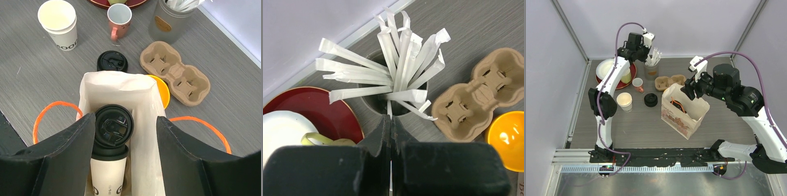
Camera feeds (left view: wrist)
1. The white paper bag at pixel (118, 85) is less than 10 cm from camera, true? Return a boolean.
False
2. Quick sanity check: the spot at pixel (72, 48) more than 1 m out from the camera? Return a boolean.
False
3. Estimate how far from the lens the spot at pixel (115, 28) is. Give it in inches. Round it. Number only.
21
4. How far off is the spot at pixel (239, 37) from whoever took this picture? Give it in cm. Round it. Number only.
67
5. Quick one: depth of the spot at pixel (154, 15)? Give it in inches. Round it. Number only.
22
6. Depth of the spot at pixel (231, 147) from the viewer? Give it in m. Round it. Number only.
0.55
